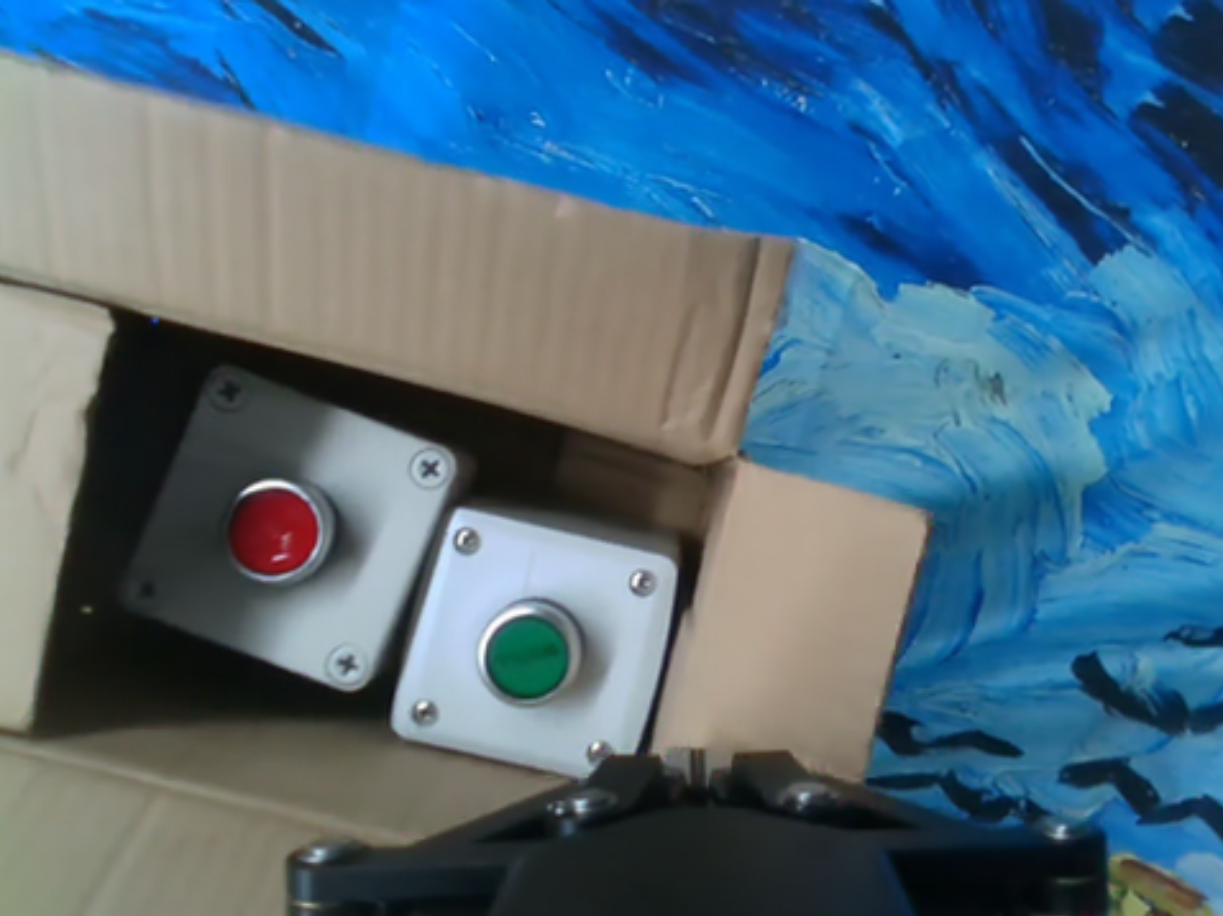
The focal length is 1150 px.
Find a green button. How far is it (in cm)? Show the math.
Location: (523, 651)
Edges: (484, 679), (574, 625)
Size in pixels = √((574 - 484)² + (679 - 625)²) = 105 px
True size ≈ 2.9 cm
Distance = focal length · true size / size in pixels = 1150 · 2.9 / 105 = 31.8 cm
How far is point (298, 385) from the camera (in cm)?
35.1
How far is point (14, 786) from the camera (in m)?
0.265
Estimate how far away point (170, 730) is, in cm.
30.4
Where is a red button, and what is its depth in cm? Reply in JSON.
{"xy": [277, 533], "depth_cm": 31.5}
